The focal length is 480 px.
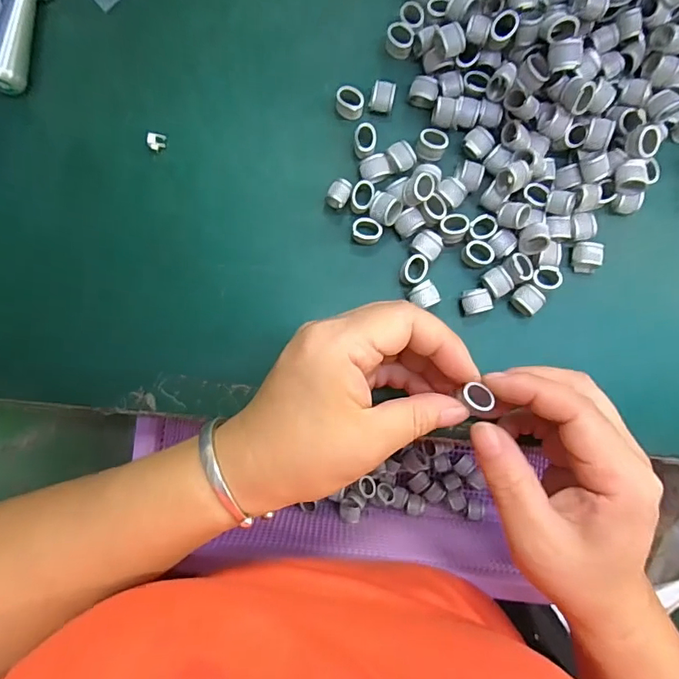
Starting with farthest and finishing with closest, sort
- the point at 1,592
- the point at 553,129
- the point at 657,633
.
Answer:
1. the point at 553,129
2. the point at 657,633
3. the point at 1,592

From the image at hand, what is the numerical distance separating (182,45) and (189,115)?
0.138ft

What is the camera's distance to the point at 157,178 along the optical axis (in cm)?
27.8

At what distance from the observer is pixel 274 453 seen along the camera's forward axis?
0.625 feet

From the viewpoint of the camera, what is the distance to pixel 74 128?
0.278 metres

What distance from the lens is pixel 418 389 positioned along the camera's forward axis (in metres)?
0.244

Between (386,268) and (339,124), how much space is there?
0.298 ft

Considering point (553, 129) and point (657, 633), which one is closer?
point (657, 633)

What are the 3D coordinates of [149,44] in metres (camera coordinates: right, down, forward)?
(-0.112, -0.174, 0.281)

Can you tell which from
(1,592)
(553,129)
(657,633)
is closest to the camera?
(1,592)

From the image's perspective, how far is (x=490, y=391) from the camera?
222mm

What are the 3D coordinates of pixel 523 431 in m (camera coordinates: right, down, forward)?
(0.101, 0.050, 0.261)

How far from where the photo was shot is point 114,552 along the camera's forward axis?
19.6 centimetres

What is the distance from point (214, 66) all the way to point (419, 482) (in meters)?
0.318

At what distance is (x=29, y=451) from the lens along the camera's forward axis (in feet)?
3.345

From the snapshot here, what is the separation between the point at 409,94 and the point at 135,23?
167 millimetres

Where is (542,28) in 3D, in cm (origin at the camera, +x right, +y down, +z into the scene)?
(10.9, -16.7, 25.7)

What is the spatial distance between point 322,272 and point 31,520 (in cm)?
18.6

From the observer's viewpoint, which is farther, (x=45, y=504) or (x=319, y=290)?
(x=319, y=290)

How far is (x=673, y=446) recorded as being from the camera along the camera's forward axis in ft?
0.911

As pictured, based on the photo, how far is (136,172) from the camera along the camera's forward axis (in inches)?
10.93

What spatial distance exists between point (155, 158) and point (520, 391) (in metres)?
0.237

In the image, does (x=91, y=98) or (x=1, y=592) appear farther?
(x=91, y=98)
